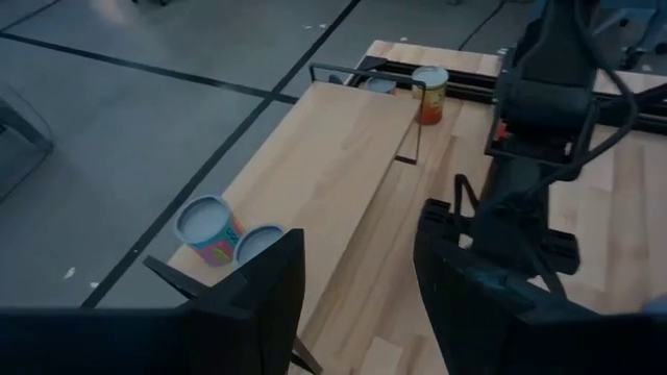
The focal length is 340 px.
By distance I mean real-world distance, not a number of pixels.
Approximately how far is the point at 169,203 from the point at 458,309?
2.001 metres

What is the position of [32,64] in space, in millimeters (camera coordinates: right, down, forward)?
(-2763, -1154, 3048)

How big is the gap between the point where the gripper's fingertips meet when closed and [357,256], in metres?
0.453

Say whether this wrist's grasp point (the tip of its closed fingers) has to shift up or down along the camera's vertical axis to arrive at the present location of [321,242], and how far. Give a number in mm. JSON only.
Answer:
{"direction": "down", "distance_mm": 43}

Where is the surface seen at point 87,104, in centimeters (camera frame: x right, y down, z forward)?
(-189.3, -65.3, 254.0)

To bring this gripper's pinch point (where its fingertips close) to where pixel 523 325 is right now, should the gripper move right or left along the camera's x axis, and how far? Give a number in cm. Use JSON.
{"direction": "right", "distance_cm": 2.2}

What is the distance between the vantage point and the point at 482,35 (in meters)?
2.505

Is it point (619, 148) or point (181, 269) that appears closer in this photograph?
point (181, 269)

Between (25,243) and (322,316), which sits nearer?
(322,316)

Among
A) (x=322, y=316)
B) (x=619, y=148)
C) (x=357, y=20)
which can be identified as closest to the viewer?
(x=322, y=316)

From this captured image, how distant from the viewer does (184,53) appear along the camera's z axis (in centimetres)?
285.2

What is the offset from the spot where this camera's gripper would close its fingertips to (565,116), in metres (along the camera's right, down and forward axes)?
(0.190, -0.084, 0.181)

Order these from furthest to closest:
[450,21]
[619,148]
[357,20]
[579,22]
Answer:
[357,20], [450,21], [619,148], [579,22]

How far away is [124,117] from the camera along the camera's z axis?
2393 millimetres

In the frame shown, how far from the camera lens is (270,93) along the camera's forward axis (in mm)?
2366

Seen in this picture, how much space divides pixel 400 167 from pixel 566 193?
0.287 metres

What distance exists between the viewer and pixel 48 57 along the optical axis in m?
3.087

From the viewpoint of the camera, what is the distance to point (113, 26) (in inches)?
132.29

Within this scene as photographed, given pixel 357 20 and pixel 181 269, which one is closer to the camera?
pixel 181 269

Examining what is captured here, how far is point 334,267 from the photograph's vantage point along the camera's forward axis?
38.5cm

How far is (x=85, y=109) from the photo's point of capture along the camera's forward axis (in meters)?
2.502

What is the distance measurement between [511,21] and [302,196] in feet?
9.406

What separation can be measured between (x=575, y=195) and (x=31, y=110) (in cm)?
338.8

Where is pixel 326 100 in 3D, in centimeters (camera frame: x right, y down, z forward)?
(-1.5, -15.2, 57.1)

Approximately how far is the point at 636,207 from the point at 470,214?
0.854 ft

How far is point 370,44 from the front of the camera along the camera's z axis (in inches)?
102.81

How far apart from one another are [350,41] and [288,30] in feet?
1.976
